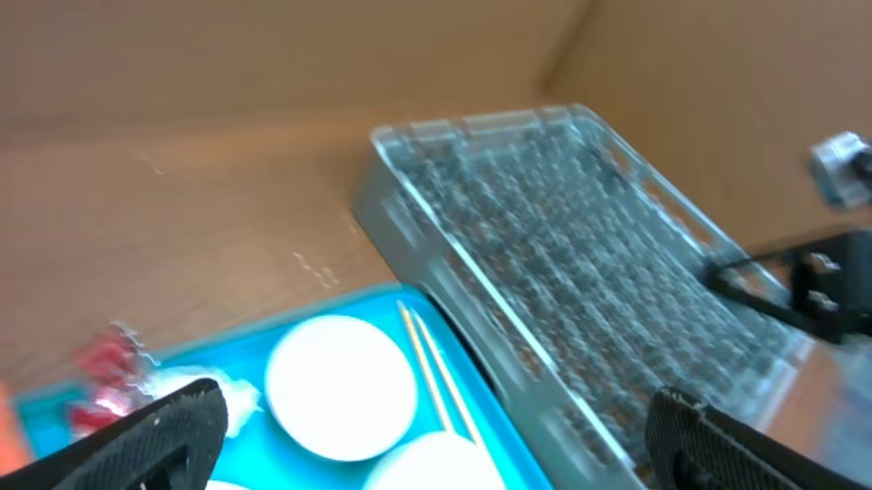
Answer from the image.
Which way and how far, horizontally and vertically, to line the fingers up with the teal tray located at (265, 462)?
14.0 centimeters to the left, 24.4 centimeters down
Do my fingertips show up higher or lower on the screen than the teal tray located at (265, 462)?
Higher
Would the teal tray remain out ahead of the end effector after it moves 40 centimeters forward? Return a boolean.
False
